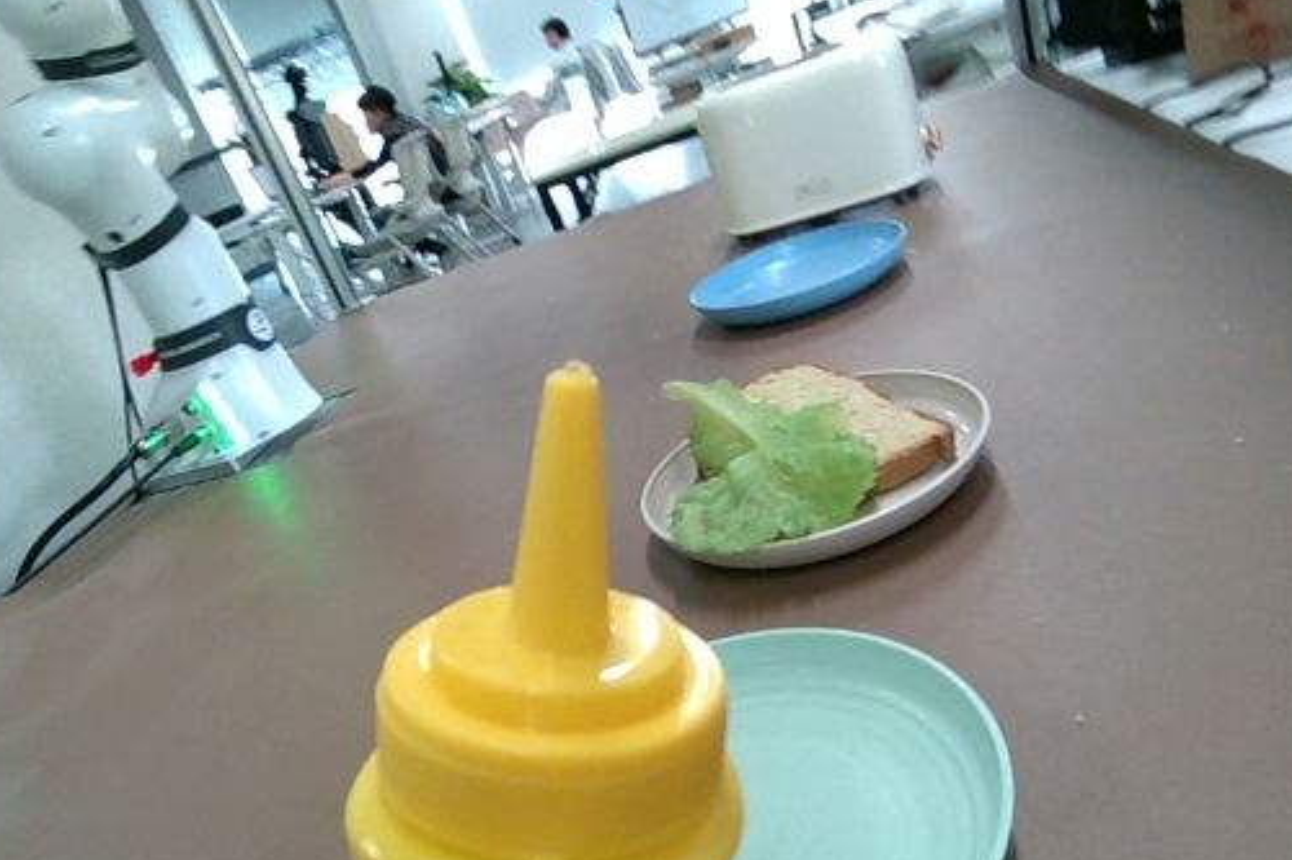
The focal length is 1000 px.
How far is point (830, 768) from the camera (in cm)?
37.1
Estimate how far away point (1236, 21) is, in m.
1.07
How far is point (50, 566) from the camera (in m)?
1.00
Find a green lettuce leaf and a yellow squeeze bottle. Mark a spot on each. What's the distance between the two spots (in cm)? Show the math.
Green lettuce leaf: at (789, 473), depth ≈ 51.6 cm
Yellow squeeze bottle: at (541, 817), depth ≈ 9.6 cm
Difference in the image plane ≈ 11.1 cm
Depth difference = 51.6 - 9.6 = 42.0 cm
Distance = √(difference in the image plane² + depth difference²) = √(11.1² + 42.0²) = 43.4 cm
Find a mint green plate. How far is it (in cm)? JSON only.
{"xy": [869, 752], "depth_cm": 37.0}
